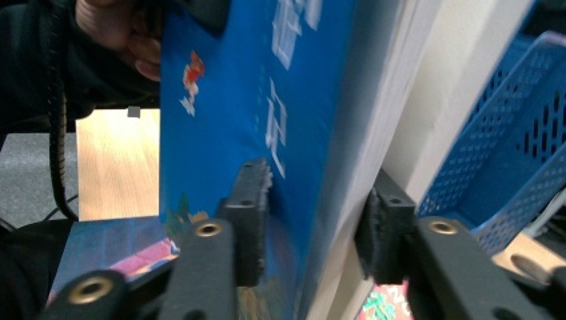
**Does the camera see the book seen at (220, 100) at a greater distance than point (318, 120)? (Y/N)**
Y

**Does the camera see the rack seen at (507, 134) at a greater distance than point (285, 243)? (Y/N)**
Y

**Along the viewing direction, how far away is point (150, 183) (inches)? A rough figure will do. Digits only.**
15

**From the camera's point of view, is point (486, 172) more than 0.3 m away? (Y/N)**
Y

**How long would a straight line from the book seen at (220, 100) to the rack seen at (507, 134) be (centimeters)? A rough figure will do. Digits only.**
43

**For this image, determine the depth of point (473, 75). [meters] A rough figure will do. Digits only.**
0.07

